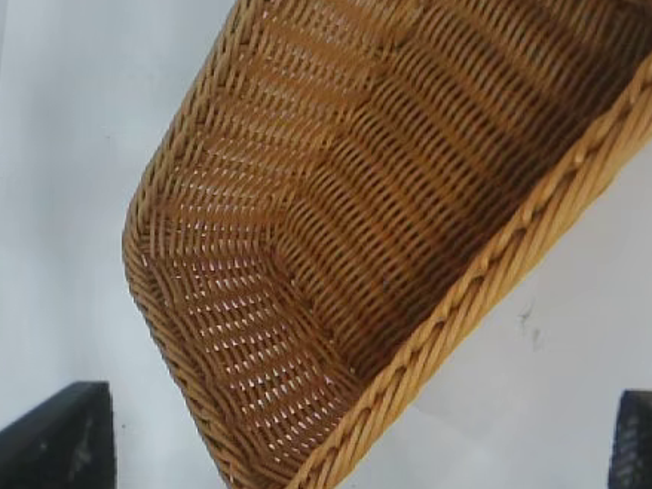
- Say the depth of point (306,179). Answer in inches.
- Estimated at 16.5 inches.
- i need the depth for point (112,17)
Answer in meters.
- 0.576 meters.
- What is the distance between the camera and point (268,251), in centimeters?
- Roughly 43.8 centimeters from the viewpoint.
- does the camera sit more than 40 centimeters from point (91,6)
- Yep.
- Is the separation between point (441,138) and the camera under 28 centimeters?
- Nope.
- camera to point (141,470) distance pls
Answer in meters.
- 0.525 meters or so.
